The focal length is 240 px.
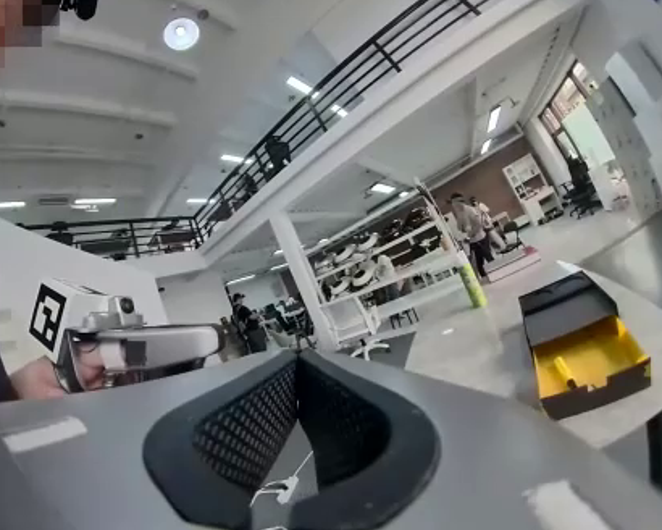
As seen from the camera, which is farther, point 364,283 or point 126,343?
point 364,283

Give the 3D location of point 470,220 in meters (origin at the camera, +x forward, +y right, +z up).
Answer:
(3.559, 2.192, 0.640)

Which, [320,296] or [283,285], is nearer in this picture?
[320,296]

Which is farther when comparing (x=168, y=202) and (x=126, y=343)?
(x=168, y=202)

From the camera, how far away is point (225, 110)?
4.103m

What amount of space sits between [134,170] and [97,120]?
211.2cm

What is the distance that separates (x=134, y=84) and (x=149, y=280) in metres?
4.336

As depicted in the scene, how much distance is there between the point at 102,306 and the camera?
18.6 cm

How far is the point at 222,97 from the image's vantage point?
4012mm

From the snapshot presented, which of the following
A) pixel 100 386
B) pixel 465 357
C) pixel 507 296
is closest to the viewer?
pixel 100 386

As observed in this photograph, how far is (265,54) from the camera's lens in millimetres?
3354

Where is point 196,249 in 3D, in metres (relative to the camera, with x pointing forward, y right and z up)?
(5.002, -3.041, 0.293)

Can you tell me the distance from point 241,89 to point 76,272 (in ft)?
13.829

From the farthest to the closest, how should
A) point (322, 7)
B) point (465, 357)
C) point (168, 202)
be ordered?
1. point (168, 202)
2. point (322, 7)
3. point (465, 357)

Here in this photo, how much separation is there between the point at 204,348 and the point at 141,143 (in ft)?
23.745

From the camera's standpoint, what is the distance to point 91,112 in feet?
9.812

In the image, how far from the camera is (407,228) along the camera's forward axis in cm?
298.3

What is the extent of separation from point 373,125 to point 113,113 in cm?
542.9

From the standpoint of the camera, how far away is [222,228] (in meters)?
4.375

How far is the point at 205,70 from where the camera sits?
384.1cm

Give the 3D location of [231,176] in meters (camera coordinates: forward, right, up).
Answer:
(4.290, -1.930, 1.705)

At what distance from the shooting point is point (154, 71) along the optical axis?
3.270m

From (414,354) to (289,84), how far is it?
607.1 centimetres
